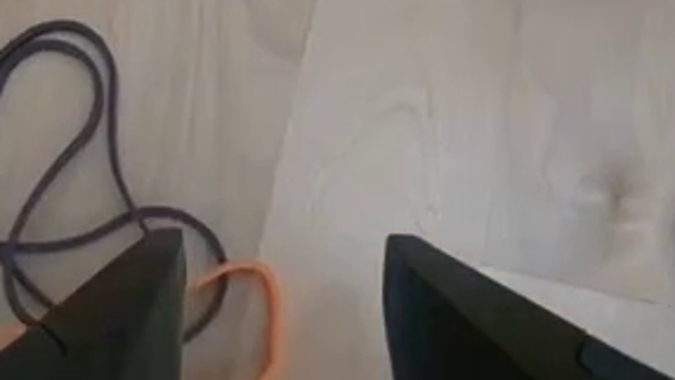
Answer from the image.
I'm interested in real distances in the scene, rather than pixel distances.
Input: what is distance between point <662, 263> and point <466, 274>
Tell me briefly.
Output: Roughly 3.7 in in a straight line.
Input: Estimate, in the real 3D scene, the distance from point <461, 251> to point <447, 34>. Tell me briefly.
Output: Around 2.0 in, point to point.
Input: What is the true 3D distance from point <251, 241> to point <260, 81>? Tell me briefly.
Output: Best guess: 1.5 in.
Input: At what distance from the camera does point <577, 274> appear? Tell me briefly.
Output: Around 6.8 in.
